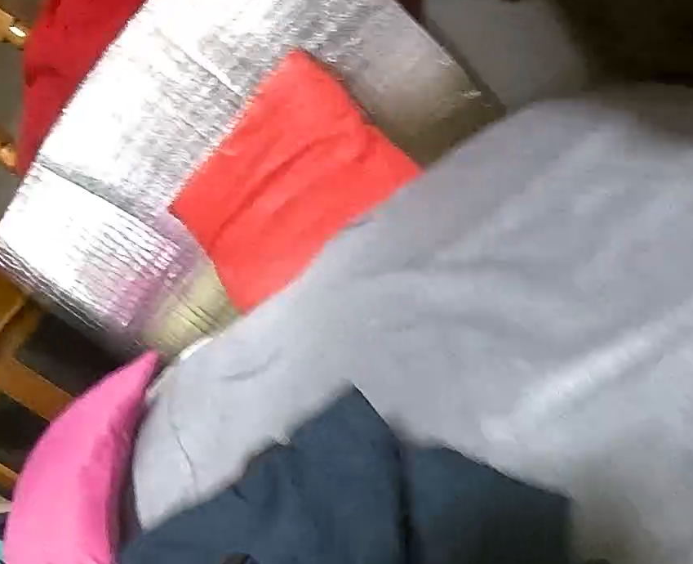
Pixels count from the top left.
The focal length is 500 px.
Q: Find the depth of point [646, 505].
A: ~0.173 m
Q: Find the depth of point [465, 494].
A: ~0.214 m
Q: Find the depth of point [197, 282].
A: ~1.111 m
